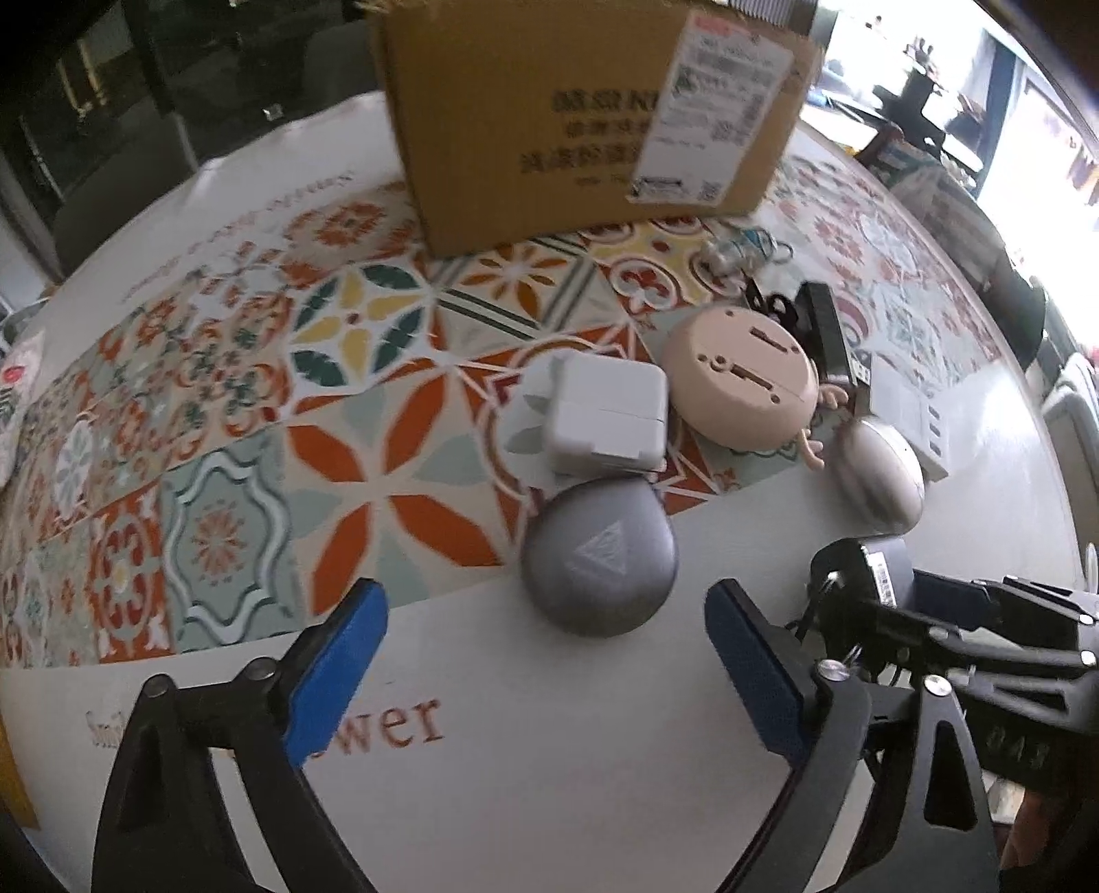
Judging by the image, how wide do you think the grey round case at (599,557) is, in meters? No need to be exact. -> Maybe 0.05 m.
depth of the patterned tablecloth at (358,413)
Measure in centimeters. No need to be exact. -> 17 cm, roughly.
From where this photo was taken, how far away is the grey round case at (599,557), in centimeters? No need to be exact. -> 13 cm or so.
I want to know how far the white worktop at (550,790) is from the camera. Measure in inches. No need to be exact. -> That's 5 in.
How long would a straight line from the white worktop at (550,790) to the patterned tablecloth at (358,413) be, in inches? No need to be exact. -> I get 7 in.
